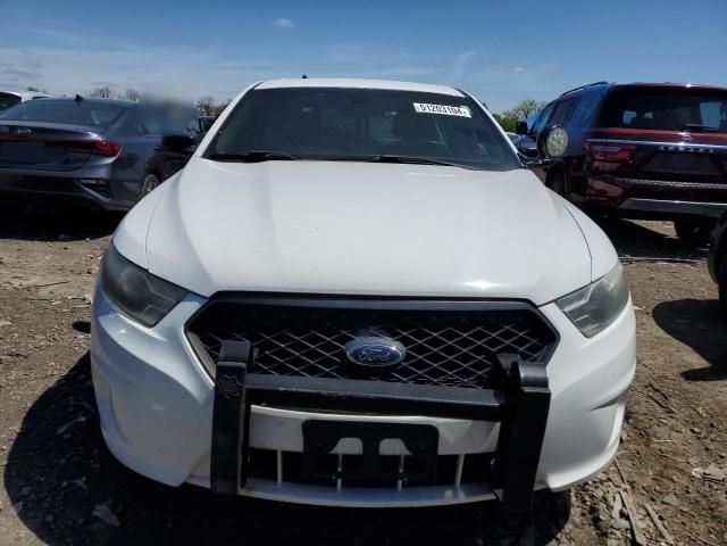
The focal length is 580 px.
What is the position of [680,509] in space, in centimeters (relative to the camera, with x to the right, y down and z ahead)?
(113, 84, 207)

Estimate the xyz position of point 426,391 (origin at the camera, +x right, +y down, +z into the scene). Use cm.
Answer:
(16, 31, 150)

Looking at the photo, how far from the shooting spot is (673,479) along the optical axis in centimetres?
223

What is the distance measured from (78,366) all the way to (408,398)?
204 cm

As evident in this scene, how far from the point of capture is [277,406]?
60.0 inches

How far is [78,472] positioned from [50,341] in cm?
128

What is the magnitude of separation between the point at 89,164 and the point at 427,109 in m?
3.51

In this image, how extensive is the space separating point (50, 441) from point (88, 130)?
3820 mm

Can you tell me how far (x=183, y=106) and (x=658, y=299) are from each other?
14.3ft

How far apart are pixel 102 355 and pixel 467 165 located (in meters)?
1.75

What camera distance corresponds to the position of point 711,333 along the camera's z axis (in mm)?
3725

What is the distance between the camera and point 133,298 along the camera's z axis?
1716 mm

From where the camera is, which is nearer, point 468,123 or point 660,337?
point 468,123

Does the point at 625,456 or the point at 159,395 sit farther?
the point at 625,456

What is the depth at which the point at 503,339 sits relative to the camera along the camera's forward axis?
1.64m

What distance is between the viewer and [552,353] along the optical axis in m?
1.62

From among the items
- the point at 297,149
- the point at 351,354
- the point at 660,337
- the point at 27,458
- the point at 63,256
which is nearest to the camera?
the point at 351,354

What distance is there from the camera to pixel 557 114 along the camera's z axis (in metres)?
7.54

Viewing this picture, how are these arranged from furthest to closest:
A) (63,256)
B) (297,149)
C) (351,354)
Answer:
(63,256)
(297,149)
(351,354)

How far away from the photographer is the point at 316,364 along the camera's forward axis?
1.60m

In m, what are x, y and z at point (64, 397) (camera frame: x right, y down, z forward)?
(-1.32, 0.55, 2.57)

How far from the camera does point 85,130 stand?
207 inches

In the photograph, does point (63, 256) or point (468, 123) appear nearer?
point (468, 123)
